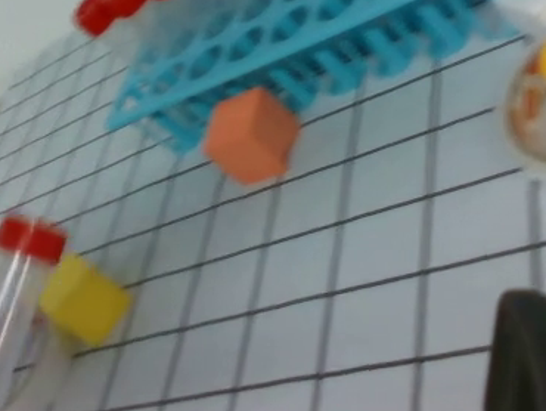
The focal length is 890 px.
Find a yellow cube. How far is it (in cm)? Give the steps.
Position in the image: (83, 303)
Edge pixels: (63, 330), (101, 274)
Apparent size = √((101 - 63)² + (330 - 274)²) = 68 px
Actual size ≈ 3.5 cm
Depth = focal length · actual size / apparent size = 890 · 3.5 / 68 = 45.8 cm
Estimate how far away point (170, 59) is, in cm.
50.6
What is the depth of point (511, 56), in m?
0.382
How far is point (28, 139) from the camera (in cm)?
76.4
